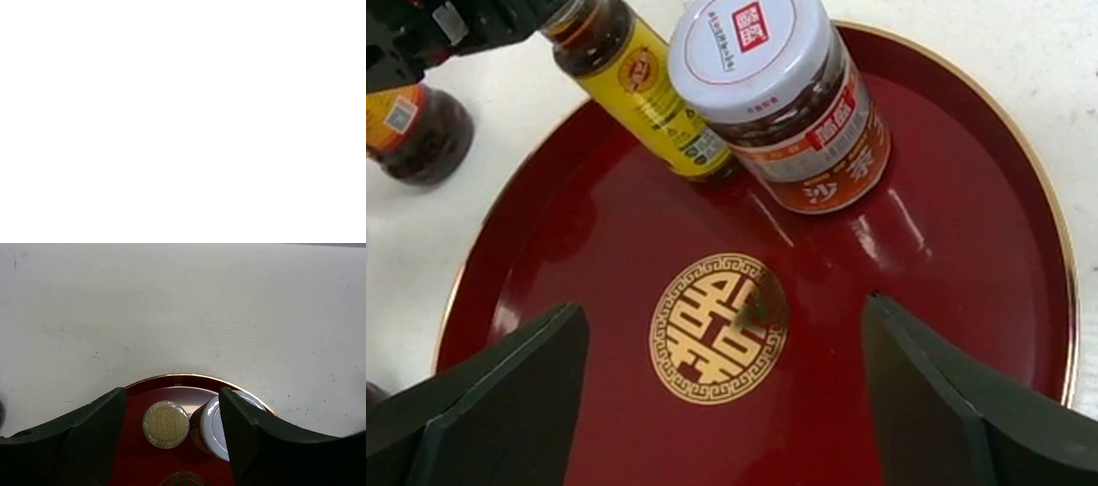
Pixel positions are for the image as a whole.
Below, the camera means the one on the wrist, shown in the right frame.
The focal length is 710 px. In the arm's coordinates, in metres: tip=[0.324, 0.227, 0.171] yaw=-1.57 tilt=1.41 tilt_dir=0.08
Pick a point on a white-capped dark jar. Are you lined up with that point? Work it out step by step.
White-capped dark jar: at (770, 83)
Where the gripper would land, going straight down: (914, 449)
Offset right in the picture ≈ -0.008 m
Offset up in the picture ≈ 0.102 m
Picture right, in the arm's axes = (cos(yaw), sin(yaw)) = (cos(-1.57), sin(-1.57)) = (0.001, -1.000)
Picture up, in the arm's axes = (-sin(yaw), cos(yaw)) = (1.000, 0.001)
Move = offset right × picture right + offset up × picture up = -0.008 × (0.001, -1.000) + 0.102 × (1.000, 0.001) = (0.102, 0.008) m
Target = tip + move = (0.324, 0.227) + (0.102, 0.008) = (0.426, 0.235) m
Distance to move = √(0.102² + 0.008²) = 0.102 m
Lined up (within 0.02 m)? 0.102 ≥ 0.02, so no
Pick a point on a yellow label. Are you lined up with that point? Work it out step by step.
Yellow label: at (639, 83)
Where the gripper would land, going straight down: (914, 449)
Offset right in the picture ≈ -0.070 m
Offset up in the picture ≈ 0.133 m
Picture right, in the arm's axes = (cos(yaw), sin(yaw)) = (cos(-1.57), sin(-1.57)) = (0.001, -1.000)
Picture up, in the arm's axes = (-sin(yaw), cos(yaw)) = (1.000, 0.001)
Move = offset right × picture right + offset up × picture up = -0.070 × (0.001, -1.000) + 0.133 × (1.000, 0.001) = (0.133, 0.070) m
Target = tip + move = (0.324, 0.227) + (0.133, 0.070) = (0.457, 0.297) m
Distance to move = √(0.133² + 0.070²) = 0.150 m
Lined up (within 0.02 m)? 0.150 ≥ 0.02, so no
